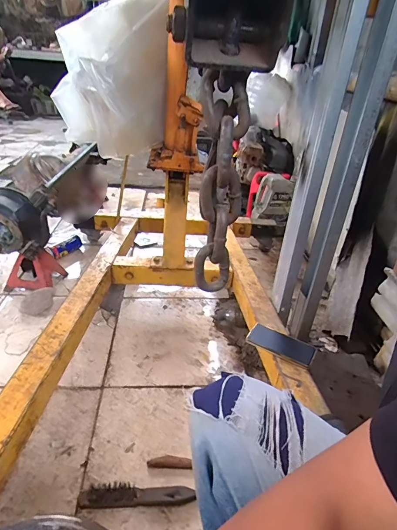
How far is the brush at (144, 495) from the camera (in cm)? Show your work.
Edge pixels: (78, 497), (195, 492)
Real size parallel to the image plane ≈ 23.9 cm
Size in pixels = √((195 - 78)² + (497 - 492)²) = 117 px
Focal length ≈ 340 px
Distance = focal length × real size / size in pixels = 340 × 23.9 / 117 = 69.5 cm
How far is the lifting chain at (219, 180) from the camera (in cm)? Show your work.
Edge pixels: (226, 71), (218, 291)
Real size parallel to the image plane ≈ 18.8 cm
Size in pixels = √((226 - 218)² + (291 - 71)²) = 220 px
Distance = focal length × real size / size in pixels = 340 × 18.8 / 220 = 29.1 cm
